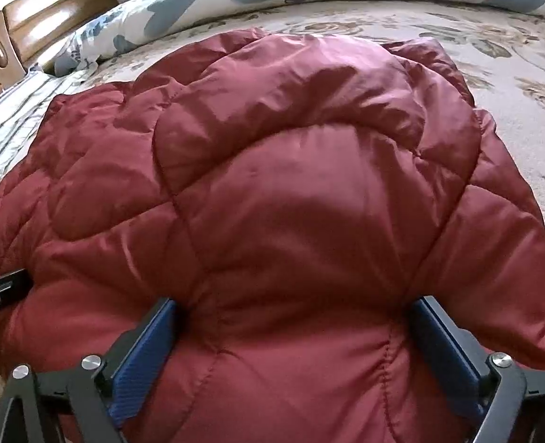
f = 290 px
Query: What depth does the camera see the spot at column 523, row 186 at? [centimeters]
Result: 10.3 centimeters.
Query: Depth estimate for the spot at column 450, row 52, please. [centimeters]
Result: 31.6 centimeters.
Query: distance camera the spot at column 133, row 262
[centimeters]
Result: 11.9 centimeters.
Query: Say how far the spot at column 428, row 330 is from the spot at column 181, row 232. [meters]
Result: 0.104 meters.
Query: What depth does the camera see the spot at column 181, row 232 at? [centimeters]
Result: 11.8 centimeters.
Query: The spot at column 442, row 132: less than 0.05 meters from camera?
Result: No.
